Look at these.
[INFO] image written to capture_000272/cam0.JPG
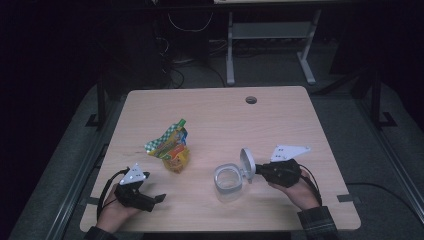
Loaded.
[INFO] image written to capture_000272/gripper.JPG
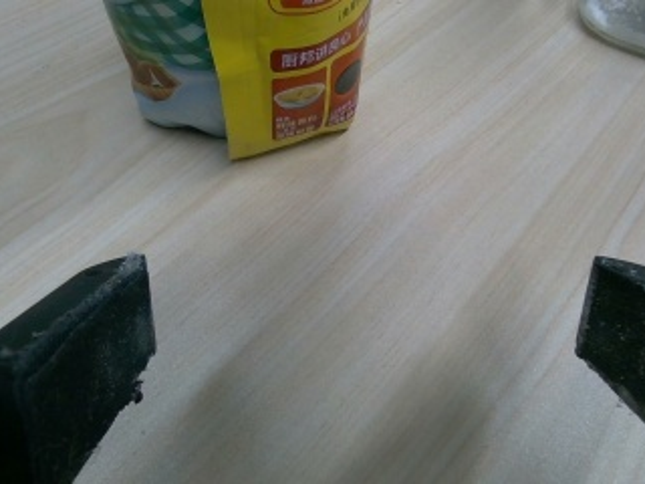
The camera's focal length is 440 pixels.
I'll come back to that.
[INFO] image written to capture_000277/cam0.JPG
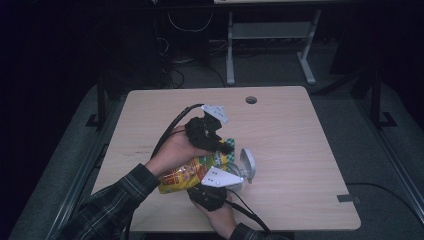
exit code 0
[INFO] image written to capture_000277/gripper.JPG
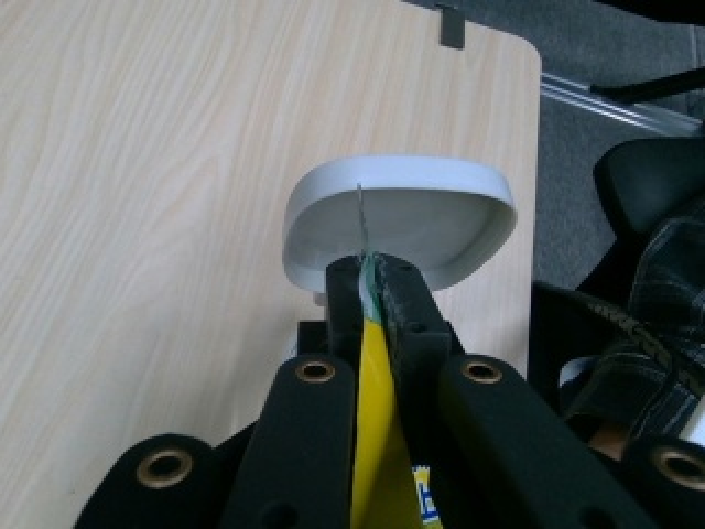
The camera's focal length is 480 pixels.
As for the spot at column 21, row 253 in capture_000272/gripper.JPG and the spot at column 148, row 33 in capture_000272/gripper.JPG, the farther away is the spot at column 21, row 253 in capture_000272/gripper.JPG.
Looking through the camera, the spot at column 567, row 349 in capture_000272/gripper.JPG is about 12.4 cm away.
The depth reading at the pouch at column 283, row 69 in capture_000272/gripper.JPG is 11.7 cm.
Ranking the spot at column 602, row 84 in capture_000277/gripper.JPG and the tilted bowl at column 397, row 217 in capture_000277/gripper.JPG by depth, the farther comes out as the spot at column 602, row 84 in capture_000277/gripper.JPG.
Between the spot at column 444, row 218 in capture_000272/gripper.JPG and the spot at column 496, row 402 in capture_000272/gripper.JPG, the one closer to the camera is the spot at column 496, row 402 in capture_000272/gripper.JPG.
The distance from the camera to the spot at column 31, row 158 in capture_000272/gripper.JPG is 15.2 cm.
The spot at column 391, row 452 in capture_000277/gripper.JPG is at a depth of 8.0 cm.
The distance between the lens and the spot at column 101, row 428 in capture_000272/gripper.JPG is 7.3 cm.
